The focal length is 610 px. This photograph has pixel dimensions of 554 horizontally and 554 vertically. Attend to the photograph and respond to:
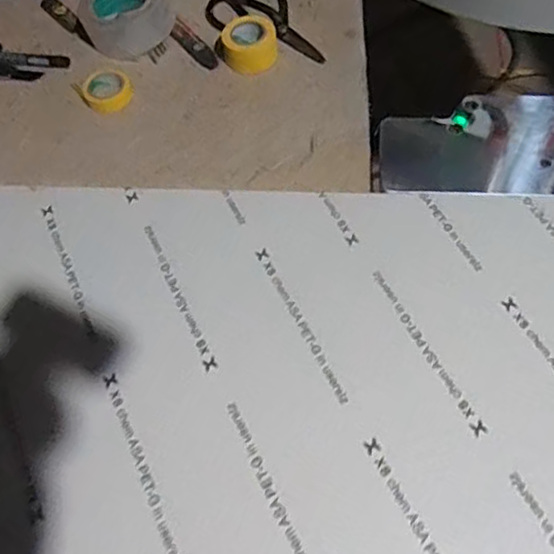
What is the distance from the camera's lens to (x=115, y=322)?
1.895 feet

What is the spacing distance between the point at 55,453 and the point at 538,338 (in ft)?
1.41

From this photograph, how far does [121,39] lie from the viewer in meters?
0.78

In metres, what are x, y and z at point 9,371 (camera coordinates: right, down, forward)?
(-0.242, 0.085, 0.556)

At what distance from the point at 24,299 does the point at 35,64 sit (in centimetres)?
36.4

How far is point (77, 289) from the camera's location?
1.960 feet

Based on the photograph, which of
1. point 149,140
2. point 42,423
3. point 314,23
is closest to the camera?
point 42,423

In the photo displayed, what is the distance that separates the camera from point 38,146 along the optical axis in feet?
2.33

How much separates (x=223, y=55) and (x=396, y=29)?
1.15 metres

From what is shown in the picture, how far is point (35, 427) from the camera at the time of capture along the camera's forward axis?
540 mm

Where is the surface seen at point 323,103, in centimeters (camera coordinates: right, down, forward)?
(5.4, -20.4, 71.8)

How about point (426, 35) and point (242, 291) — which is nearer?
point (242, 291)

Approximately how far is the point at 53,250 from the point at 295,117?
0.31 m

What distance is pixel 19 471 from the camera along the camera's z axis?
52.8cm

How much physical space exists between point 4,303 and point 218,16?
474mm

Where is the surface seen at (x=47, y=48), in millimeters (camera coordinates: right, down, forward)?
(-301, -299, 797)

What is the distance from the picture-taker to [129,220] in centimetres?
63.4

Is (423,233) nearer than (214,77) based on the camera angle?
Yes

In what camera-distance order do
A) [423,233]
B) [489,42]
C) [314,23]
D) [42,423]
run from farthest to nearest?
1. [489,42]
2. [314,23]
3. [423,233]
4. [42,423]

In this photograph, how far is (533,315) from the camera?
55.9cm

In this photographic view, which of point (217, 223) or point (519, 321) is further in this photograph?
point (217, 223)

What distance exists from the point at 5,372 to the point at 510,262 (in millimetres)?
479

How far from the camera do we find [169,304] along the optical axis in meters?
0.58
